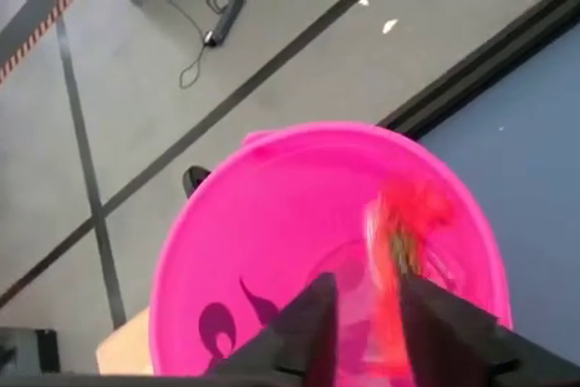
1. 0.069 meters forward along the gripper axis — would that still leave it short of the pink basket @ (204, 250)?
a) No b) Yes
b
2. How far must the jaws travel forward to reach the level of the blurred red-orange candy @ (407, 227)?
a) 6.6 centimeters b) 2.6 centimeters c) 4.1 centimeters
a
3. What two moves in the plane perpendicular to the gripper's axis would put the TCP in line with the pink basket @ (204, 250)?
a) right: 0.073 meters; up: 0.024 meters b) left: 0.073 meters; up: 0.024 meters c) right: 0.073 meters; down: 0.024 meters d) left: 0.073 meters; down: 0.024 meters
d
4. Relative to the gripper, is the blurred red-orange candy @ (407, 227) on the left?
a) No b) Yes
a
